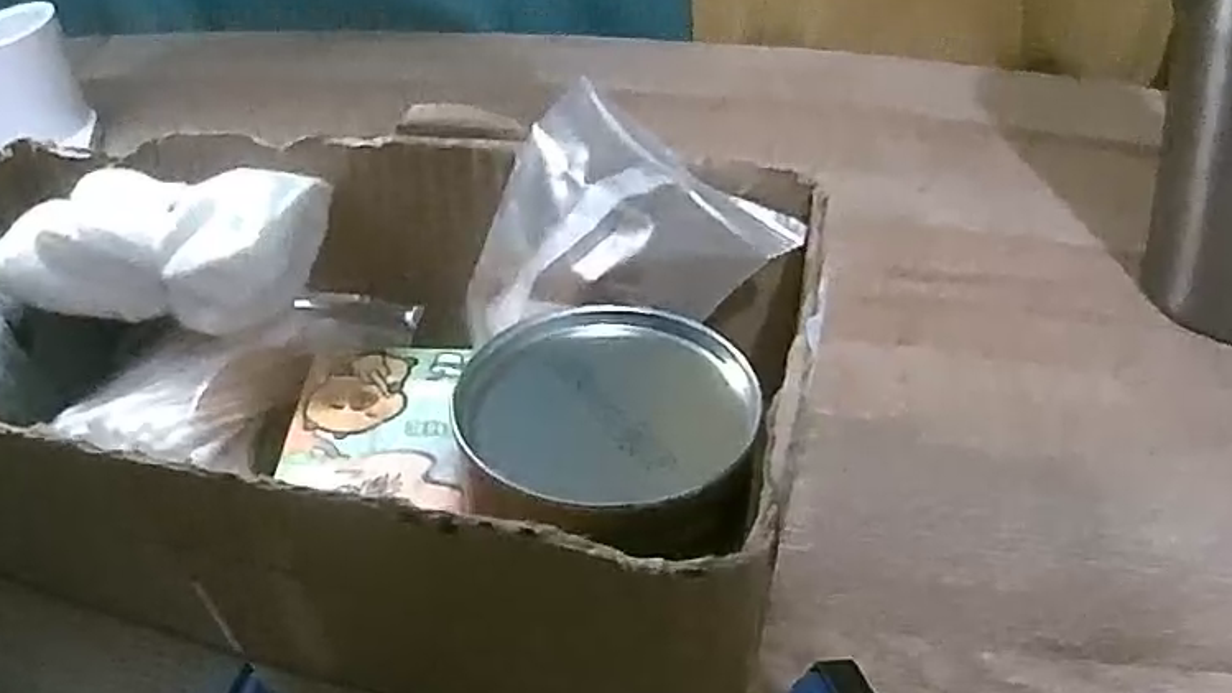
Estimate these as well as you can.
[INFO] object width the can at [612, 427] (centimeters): 5.3
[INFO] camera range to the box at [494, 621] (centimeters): 17.1
